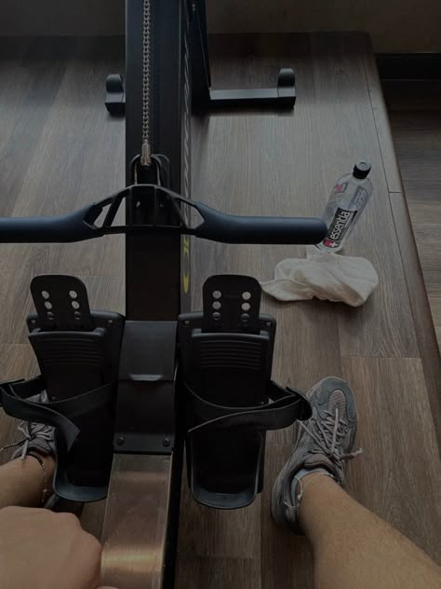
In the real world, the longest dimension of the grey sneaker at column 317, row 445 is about twenty-seven centimetres.
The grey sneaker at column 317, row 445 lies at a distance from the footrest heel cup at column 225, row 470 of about nineteen centimetres.
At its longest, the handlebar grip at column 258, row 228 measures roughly nineteen centimetres.
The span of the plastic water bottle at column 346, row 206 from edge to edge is seven centimetres.
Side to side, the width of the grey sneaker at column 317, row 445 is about ten centimetres.
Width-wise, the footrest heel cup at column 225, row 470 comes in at twelve centimetres.
